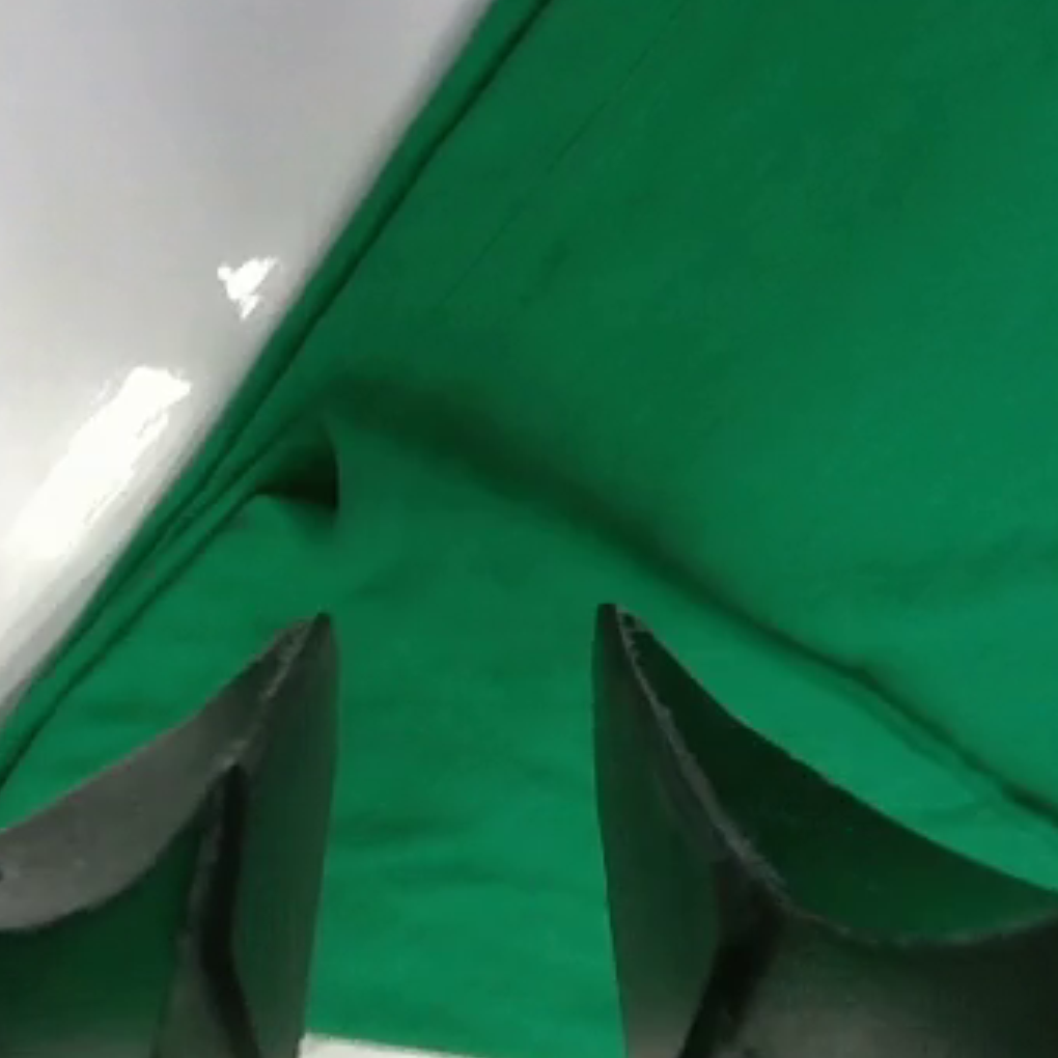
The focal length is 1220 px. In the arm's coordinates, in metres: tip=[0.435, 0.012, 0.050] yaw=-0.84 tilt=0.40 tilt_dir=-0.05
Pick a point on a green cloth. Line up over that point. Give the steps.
Green cloth: at (894, 275)
Where the gripper would land: (390, 481)
Offset right in the image: about 0.077 m
Offset up in the image: about 0.023 m
Image right, in the arm's axes = (cos(yaw), sin(yaw)) = (cos(-0.84), sin(-0.84)) = (0.667, -0.745)
Image up, in the arm's axes = (-sin(yaw), cos(yaw)) = (0.745, 0.667)
Move = offset right * image right + offset up * image up = 0.077 * (0.667, -0.745) + 0.023 * (0.745, 0.667) = (0.068, -0.042) m
New position = tip + move = (0.435, 0.012) + (0.068, -0.042) = (0.503, -0.030) m
Distance to move = sqrt(0.068^2 + (-0.042)^2) = 0.080 m
Already lined up (within 0.02 m)? 0.080 >= 0.02, so no
